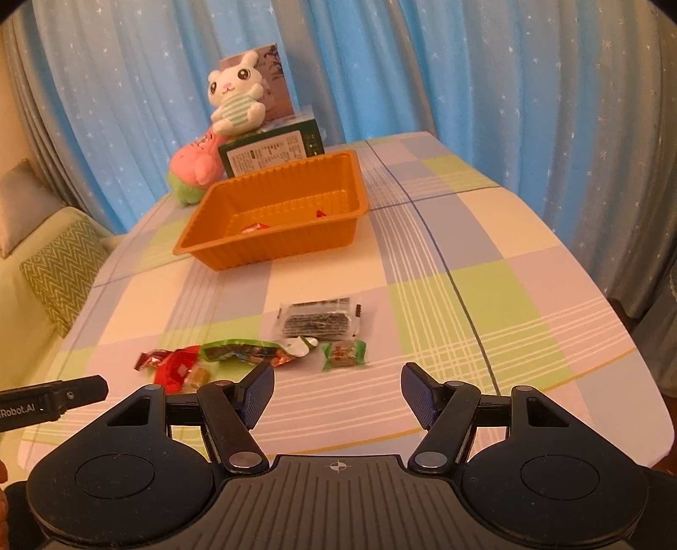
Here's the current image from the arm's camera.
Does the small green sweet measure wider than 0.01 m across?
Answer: yes
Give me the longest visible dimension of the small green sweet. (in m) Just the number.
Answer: 0.038
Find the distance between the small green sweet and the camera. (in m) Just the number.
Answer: 0.279
